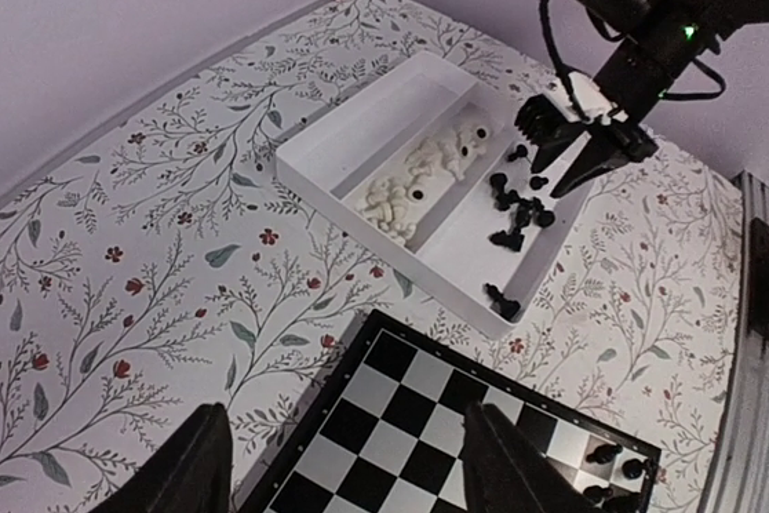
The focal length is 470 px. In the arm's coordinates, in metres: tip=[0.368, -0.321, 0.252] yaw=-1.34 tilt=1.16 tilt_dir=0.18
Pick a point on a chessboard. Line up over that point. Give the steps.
Chessboard: pixel (370, 458)
Spot straight below the gripper: (309, 493)
Error right in the picture ≈ 0.040 m
Error up in the picture ≈ 0.026 m
Picture right, in the arm's axes = (cos(yaw), sin(yaw)) = (cos(-1.34), sin(-1.34)) = (0.229, -0.973)
Picture up, in the arm's axes = (-sin(yaw), cos(yaw)) = (0.973, 0.229)
Move = error right * picture right + error up * picture up = 0.040 * (0.229, -0.973) + 0.026 * (0.973, 0.229) = (0.034, -0.033) m
Target = tip + move = (0.368, -0.321) + (0.034, -0.033) = (0.402, -0.354) m
Length of the move = sqrt(0.034^2 + (-0.033)^2) = 0.047 m
Lined up before the move (within 0.02 m)? 0.047 >= 0.02, so no
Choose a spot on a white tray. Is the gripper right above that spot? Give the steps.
White tray: pixel (357, 144)
Spot straight below the gripper: (309, 493)
Error right in the picture ≈ 0.036 m
Error up in the picture ≈ 0.337 m
Picture right, in the arm's axes = (cos(yaw), sin(yaw)) = (cos(-1.34), sin(-1.34)) = (0.229, -0.973)
Picture up, in the arm's axes = (-sin(yaw), cos(yaw)) = (0.973, 0.229)
Move = error right * picture right + error up * picture up = 0.036 * (0.229, -0.973) + 0.337 * (0.973, 0.229) = (0.336, 0.042) m
Target = tip + move = (0.368, -0.321) + (0.336, 0.042) = (0.704, -0.279) m
Length of the move = sqrt(0.336^2 + 0.042^2) = 0.339 m
Lined up (within 0.02 m)? 0.339 >= 0.02, so no
